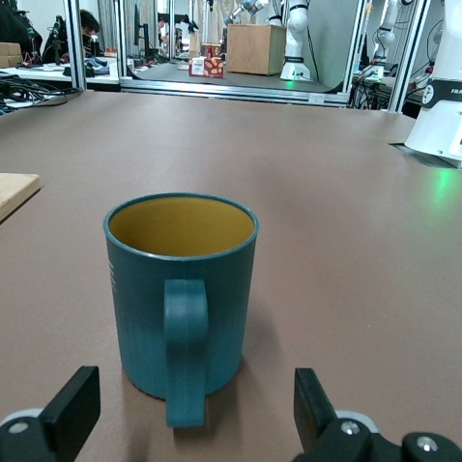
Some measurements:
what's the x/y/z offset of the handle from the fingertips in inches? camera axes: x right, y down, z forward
(-0.2, -1.5, -0.2)
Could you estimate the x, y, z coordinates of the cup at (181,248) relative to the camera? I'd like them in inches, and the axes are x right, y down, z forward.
(-1.0, 0.3, 9.5)
